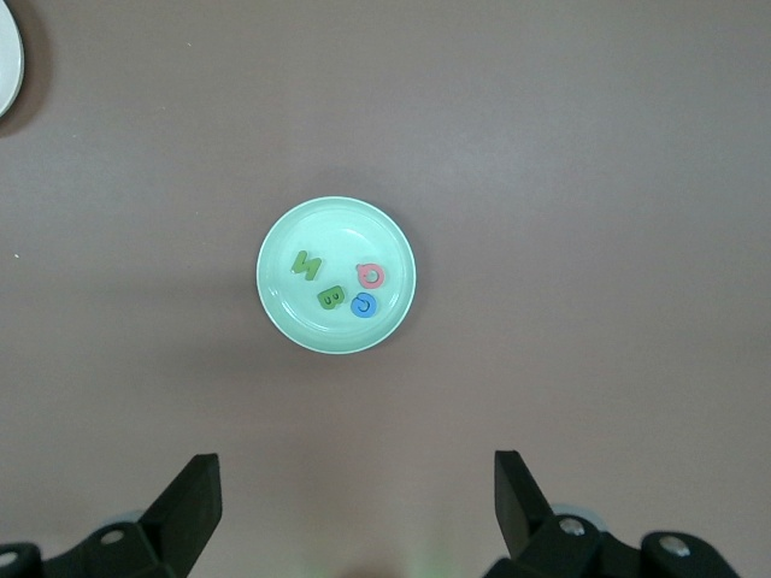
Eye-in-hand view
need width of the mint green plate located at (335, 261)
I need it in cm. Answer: 19.6 centimeters
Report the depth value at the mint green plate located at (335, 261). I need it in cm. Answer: 59.9 centimeters
